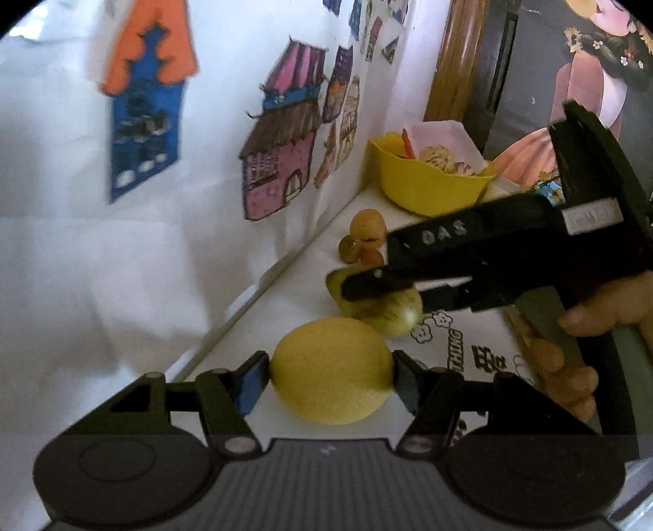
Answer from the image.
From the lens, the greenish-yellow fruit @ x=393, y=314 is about 200 millimetres away.
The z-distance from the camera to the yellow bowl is 410 millimetres.
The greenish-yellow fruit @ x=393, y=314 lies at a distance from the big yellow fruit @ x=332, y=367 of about 92 millimetres.
